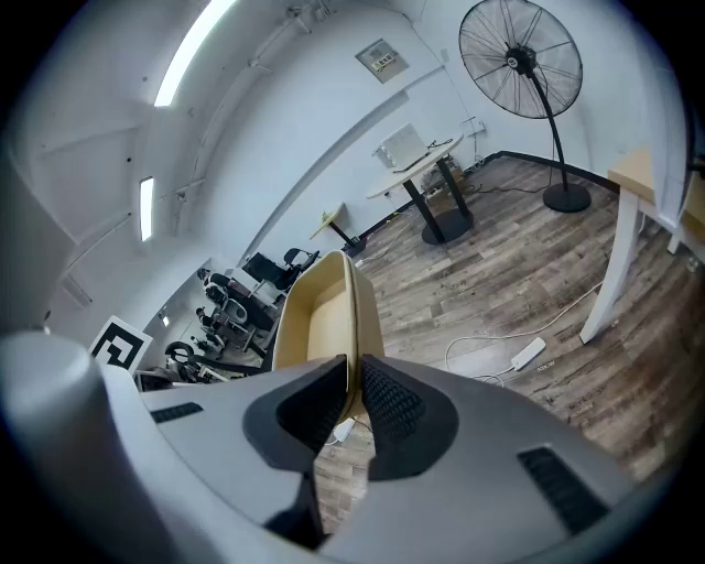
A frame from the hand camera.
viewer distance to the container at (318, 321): 0.191 m.
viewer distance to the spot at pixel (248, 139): 1.983 m.
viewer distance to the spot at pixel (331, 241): 3.052 m.
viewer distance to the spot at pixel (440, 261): 1.362 m.
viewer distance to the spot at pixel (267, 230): 3.041 m.
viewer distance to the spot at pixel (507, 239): 0.981 m.
